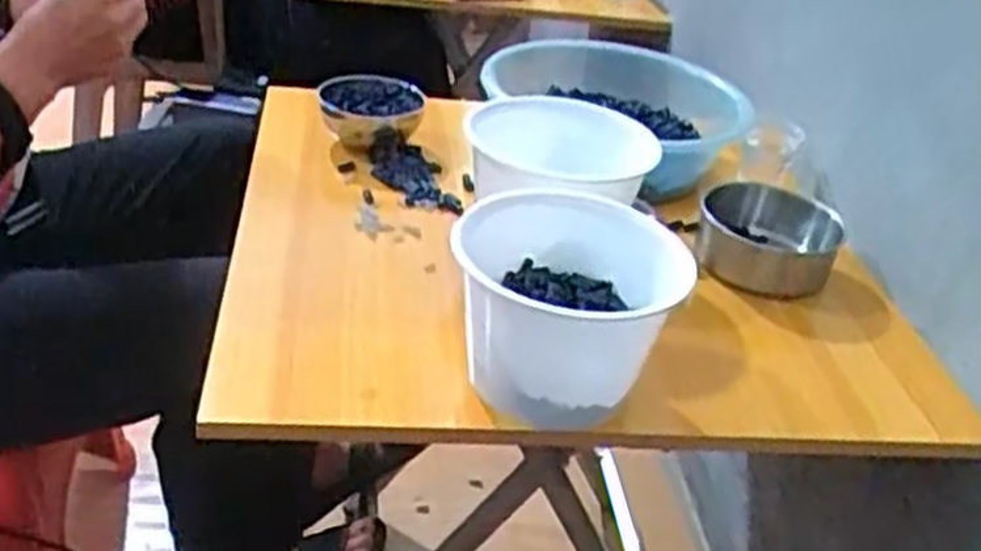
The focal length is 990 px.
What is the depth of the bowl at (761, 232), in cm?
94.7
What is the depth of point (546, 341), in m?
0.671
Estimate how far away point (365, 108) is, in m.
1.081
